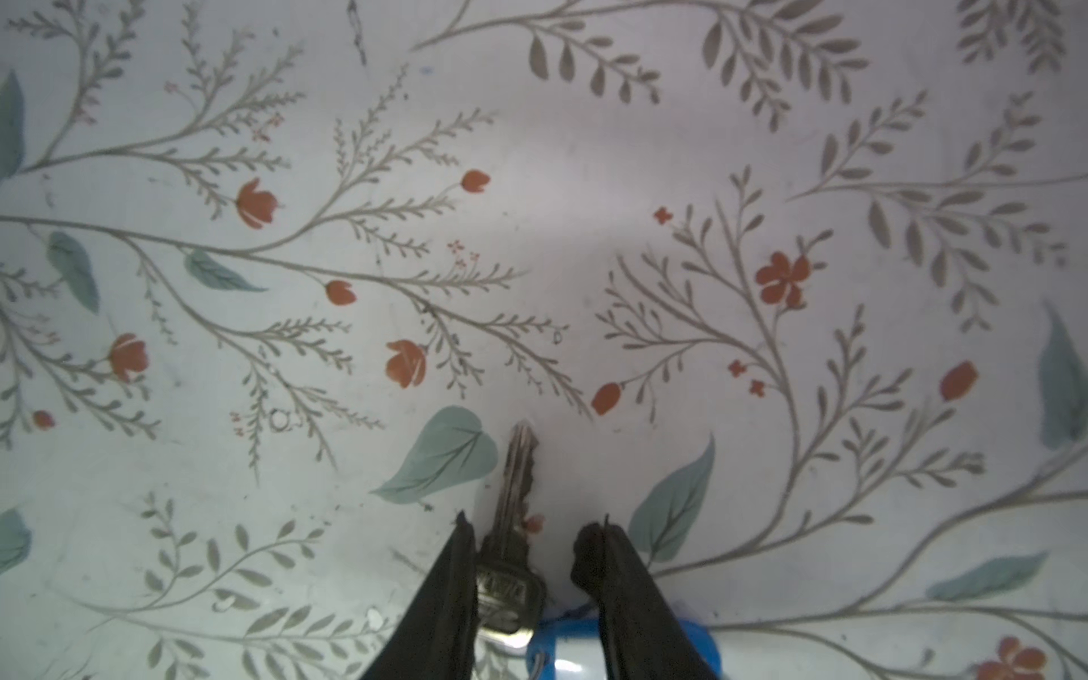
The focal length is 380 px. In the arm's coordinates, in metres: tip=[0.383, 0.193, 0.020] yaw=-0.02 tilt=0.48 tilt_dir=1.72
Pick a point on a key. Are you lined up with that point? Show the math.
Key: pixel (510, 530)
Where the gripper would land: (538, 538)
Offset right in the image ≈ -0.007 m
Offset up in the image ≈ 0.002 m
Image right, in the arm's axes = (cos(yaw), sin(yaw)) = (cos(-0.02), sin(-0.02)) = (1.000, -0.020)
Image up, in the arm's axes = (-sin(yaw), cos(yaw)) = (0.020, 1.000)
Move = offset right × image right + offset up × image up = -0.007 × (1.000, -0.020) + 0.002 × (0.020, 1.000) = (-0.007, 0.002) m
Target = tip + move = (0.383, 0.193) + (-0.007, 0.002) = (0.376, 0.195) m
Length of the move = √((-0.007)² + 0.002²) = 0.007 m
Lined up (within 0.02 m)? 0.007 < 0.02, so yes
